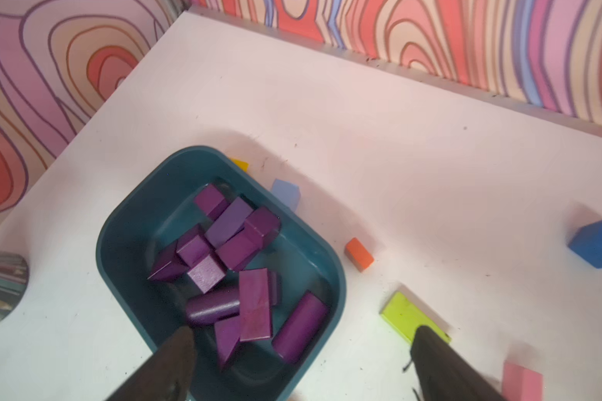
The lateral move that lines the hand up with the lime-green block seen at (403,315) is 10 centimeters right.
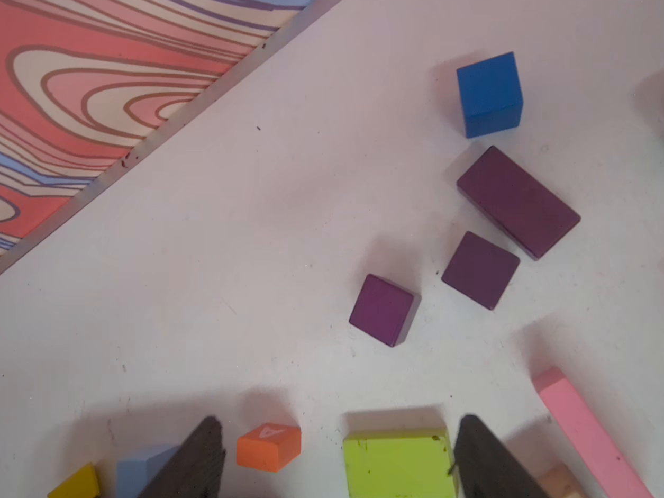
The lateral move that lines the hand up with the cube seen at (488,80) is 8 centimeters right.
